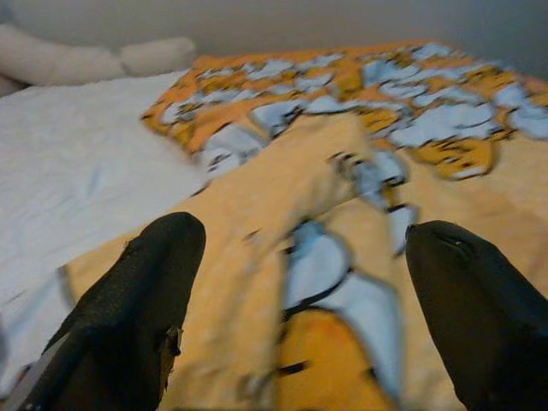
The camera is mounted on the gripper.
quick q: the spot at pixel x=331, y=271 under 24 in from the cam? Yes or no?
Yes

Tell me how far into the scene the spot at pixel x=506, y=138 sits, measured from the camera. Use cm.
Approximately 54.2 cm.

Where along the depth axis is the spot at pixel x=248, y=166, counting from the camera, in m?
Looks like 0.509 m.

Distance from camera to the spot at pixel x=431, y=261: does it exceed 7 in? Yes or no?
No

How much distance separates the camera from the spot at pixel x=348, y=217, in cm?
39.5 cm.

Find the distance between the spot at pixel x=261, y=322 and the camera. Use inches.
Somewhere near 11.5 in.

